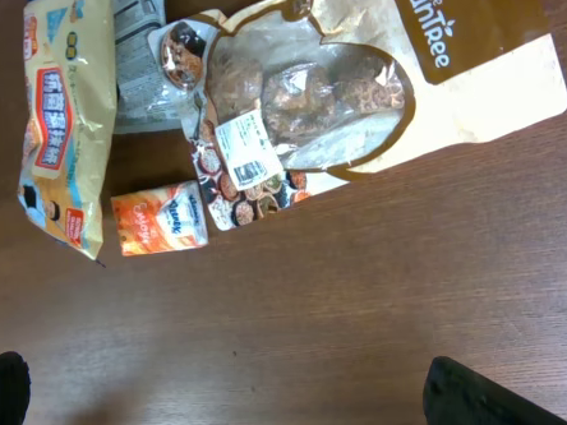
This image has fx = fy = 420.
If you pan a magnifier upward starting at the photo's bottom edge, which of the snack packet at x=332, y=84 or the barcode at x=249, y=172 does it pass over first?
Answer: The barcode.
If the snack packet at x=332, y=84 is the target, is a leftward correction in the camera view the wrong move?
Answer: Yes.
